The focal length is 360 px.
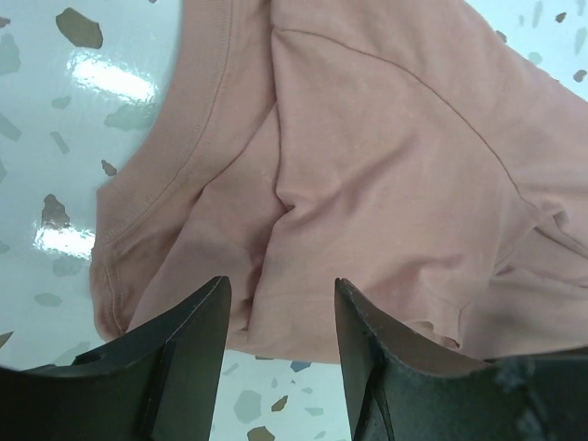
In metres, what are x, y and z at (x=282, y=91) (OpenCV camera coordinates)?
(-0.006, -0.070, 0.197)

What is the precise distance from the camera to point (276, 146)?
20.4 cm

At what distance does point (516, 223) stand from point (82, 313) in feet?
0.962

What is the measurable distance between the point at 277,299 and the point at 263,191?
0.062m

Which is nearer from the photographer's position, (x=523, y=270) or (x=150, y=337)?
(x=150, y=337)

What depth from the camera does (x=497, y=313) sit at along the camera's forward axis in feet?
0.955

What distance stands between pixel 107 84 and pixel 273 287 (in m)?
0.133

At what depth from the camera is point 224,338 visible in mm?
133

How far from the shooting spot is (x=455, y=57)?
0.746 feet

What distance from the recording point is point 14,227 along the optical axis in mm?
169

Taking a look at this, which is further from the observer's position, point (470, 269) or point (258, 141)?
point (470, 269)

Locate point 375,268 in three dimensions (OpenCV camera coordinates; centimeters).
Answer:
(5.5, 3.2, 24.2)

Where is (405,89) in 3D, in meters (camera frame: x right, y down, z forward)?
(0.070, -0.082, 0.224)

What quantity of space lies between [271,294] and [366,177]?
9.2 centimetres

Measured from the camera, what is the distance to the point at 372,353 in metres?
0.076

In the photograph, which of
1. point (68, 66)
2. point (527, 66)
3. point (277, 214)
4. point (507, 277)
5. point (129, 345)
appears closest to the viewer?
point (129, 345)

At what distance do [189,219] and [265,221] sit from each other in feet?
0.139

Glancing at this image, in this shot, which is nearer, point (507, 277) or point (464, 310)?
point (464, 310)

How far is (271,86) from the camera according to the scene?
198 millimetres

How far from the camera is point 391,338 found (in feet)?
0.275

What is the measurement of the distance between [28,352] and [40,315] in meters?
0.020

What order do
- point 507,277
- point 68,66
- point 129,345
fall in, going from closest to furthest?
point 129,345, point 68,66, point 507,277

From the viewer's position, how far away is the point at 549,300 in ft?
1.016
